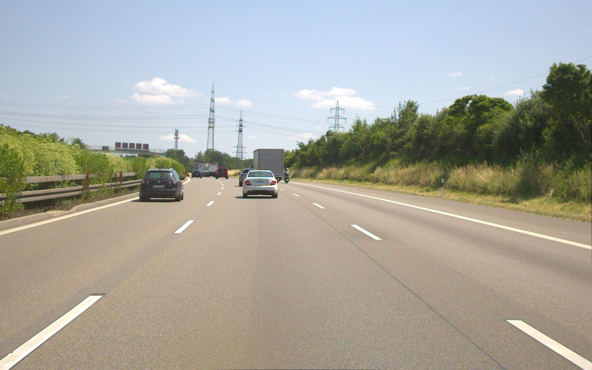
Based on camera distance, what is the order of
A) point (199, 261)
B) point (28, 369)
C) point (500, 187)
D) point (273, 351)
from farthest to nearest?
point (500, 187)
point (199, 261)
point (273, 351)
point (28, 369)

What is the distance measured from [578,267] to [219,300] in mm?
7168

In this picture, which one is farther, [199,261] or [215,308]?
[199,261]

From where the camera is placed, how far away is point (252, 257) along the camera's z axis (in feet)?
58.9

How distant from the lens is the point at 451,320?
1074 cm

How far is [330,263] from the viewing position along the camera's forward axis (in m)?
17.0

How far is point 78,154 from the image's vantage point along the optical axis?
38732 millimetres

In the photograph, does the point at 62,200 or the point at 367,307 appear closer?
the point at 367,307

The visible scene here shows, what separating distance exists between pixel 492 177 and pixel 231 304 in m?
50.7

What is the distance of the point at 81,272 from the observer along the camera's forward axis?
1525 centimetres

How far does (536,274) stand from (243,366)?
8.43 meters

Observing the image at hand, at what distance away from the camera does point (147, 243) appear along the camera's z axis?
824 inches

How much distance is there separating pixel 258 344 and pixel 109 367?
170 centimetres

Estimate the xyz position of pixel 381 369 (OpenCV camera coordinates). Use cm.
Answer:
(68, 144, 814)

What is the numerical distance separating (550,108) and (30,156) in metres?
40.8

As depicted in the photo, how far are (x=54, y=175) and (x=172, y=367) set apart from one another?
27512 millimetres

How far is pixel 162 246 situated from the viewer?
20030 mm

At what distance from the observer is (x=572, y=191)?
46.6 m

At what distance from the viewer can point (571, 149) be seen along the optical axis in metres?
57.6

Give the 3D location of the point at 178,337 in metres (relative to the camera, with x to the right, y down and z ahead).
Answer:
(-1.04, 1.39, 9.51)

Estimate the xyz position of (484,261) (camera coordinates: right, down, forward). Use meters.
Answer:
(3.18, 1.33, 17.59)

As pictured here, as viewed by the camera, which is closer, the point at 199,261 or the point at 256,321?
the point at 256,321

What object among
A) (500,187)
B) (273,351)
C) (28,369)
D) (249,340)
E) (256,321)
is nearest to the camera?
(28,369)
